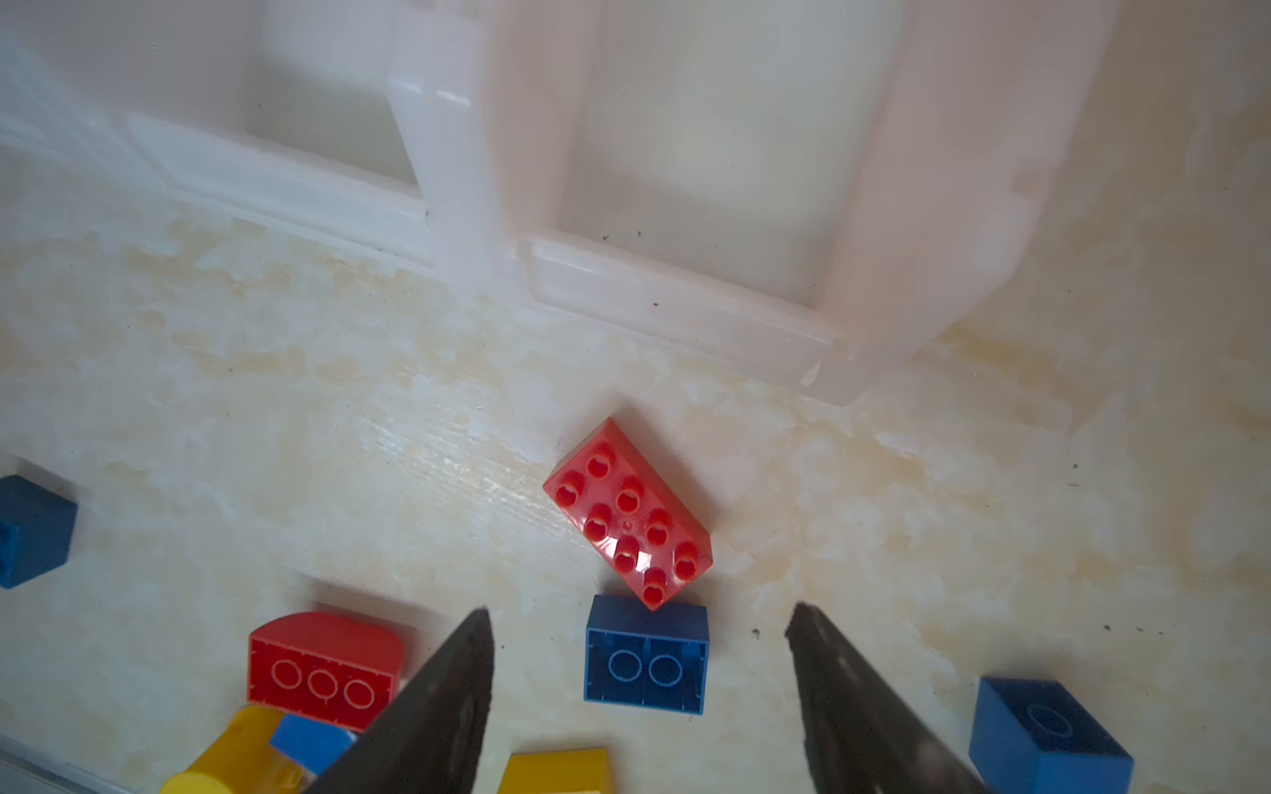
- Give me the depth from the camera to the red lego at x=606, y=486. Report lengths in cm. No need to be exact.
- 17 cm
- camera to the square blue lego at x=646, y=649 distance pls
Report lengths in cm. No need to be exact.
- 18 cm
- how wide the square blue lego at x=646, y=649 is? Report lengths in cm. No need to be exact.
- 5 cm
